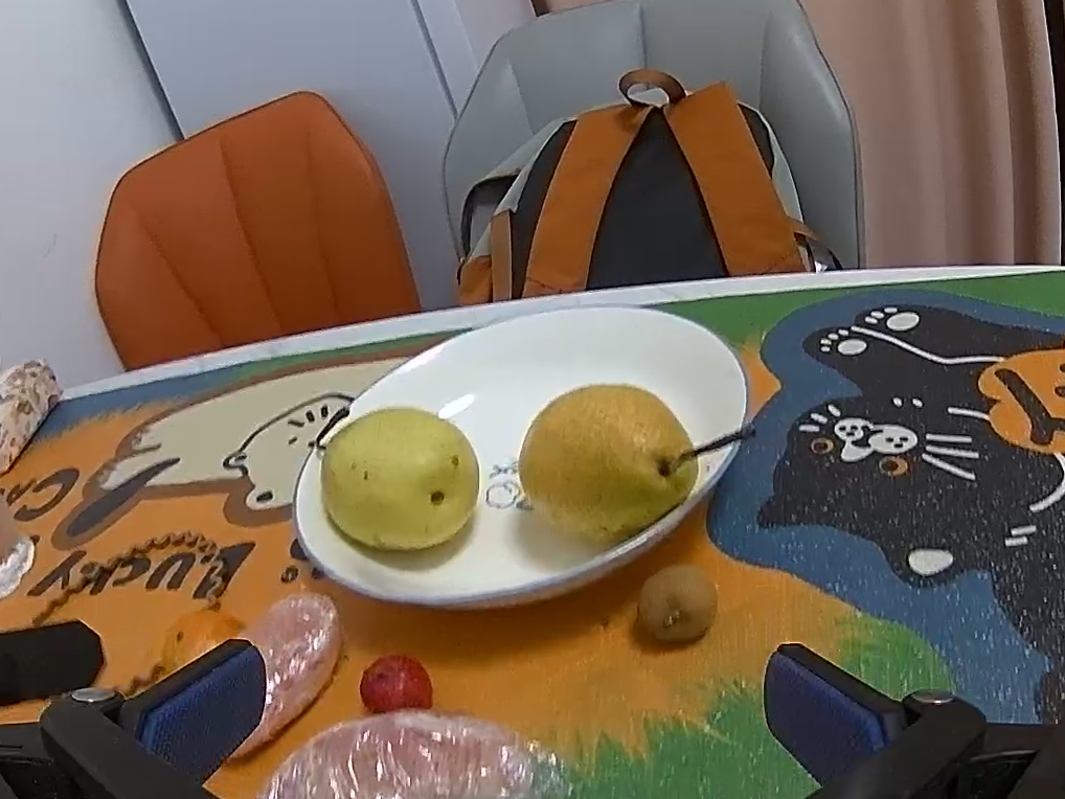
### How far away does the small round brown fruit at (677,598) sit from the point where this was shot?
25.7 cm

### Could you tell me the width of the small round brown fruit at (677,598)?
2.7 cm

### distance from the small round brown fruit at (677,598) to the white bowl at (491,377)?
19.3 cm

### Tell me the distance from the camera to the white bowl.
41.4 cm

